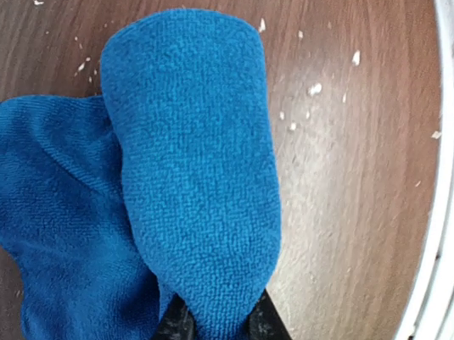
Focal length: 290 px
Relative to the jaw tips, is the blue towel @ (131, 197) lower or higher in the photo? Higher
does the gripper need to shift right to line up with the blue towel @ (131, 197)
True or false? False
